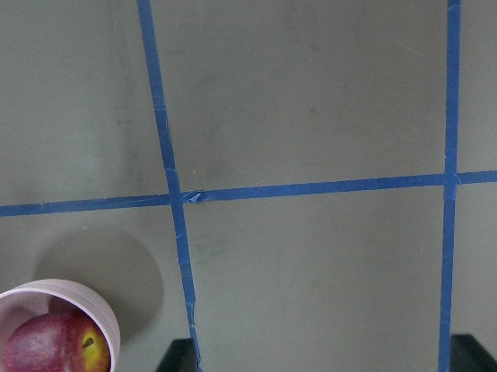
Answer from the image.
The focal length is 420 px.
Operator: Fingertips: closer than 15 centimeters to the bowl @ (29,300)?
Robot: Nope
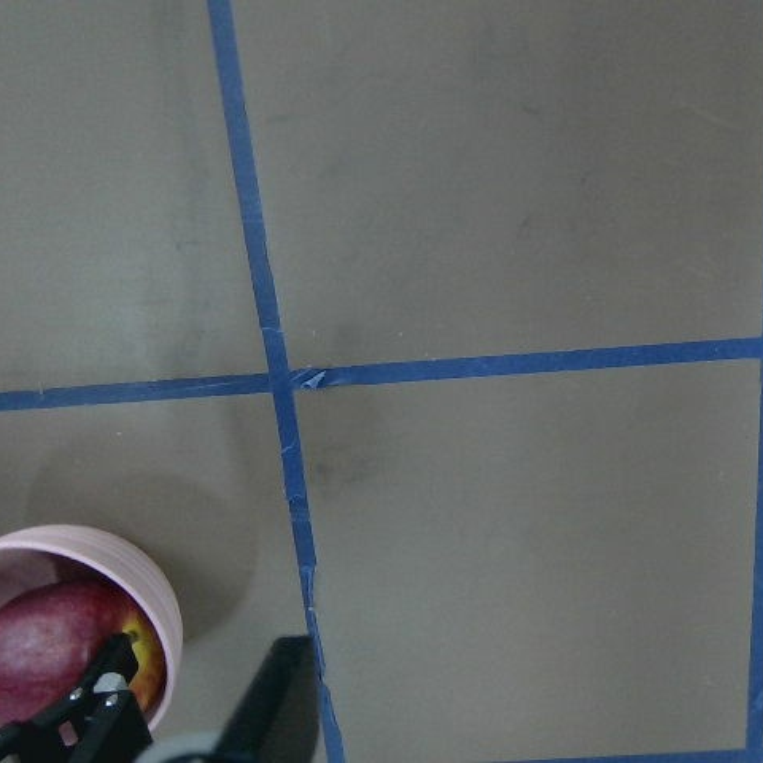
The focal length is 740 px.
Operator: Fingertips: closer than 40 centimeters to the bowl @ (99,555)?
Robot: Yep
